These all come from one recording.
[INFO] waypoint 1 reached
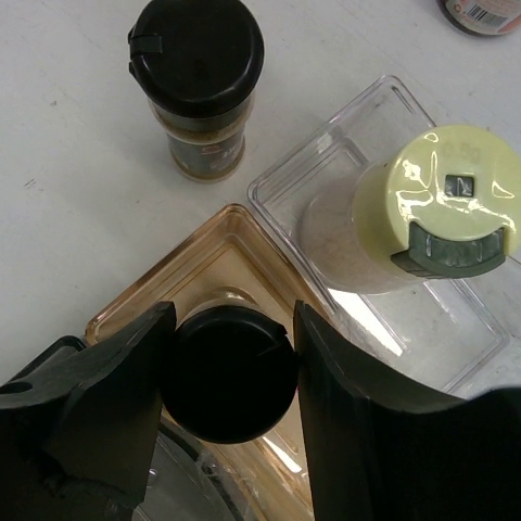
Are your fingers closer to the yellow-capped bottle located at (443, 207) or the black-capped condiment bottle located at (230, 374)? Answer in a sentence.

Between the yellow-capped bottle located at (443, 207) and the black-capped condiment bottle located at (230, 374), the end effector is closest to the black-capped condiment bottle.

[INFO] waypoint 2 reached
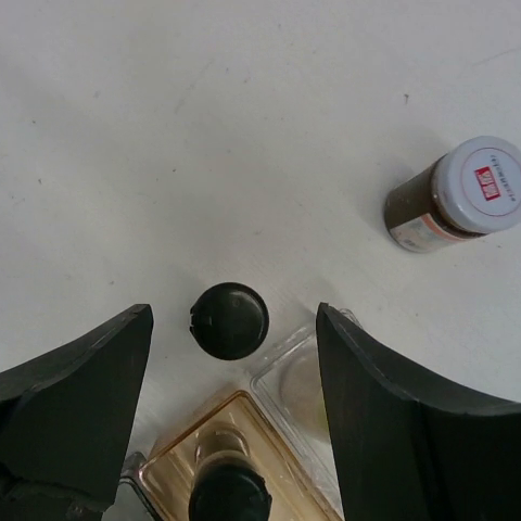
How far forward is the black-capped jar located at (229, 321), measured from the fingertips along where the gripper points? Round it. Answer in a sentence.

Along where the gripper points, the separation between its tips and the black-capped jar located at (229, 321) is 4 centimetres.

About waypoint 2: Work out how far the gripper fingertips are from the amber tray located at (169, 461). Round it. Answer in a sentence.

From the end effector fingertips to the amber tray located at (169, 461) it is 15 centimetres.

